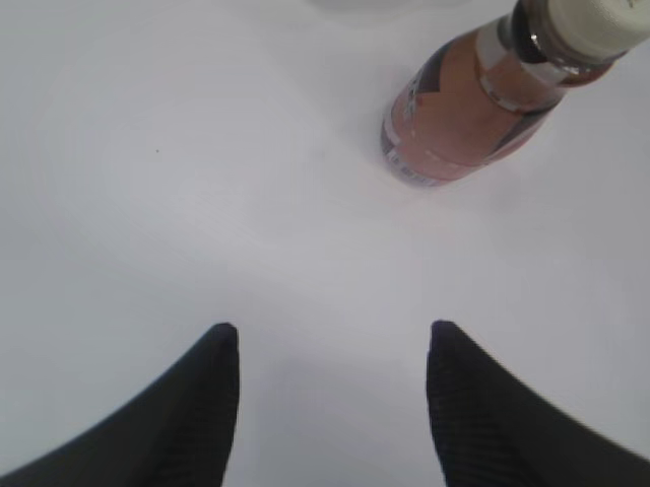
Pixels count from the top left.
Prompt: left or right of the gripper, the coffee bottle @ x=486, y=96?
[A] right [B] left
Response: A

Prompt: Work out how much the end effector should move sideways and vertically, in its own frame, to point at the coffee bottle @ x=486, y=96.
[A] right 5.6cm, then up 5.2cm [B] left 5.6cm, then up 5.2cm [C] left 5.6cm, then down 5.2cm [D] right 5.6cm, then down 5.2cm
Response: A

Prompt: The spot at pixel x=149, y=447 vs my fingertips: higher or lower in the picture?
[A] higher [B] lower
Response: B

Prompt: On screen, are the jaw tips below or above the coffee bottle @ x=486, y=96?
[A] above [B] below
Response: B

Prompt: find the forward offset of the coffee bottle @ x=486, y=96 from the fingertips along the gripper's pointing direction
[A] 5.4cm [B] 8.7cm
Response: B

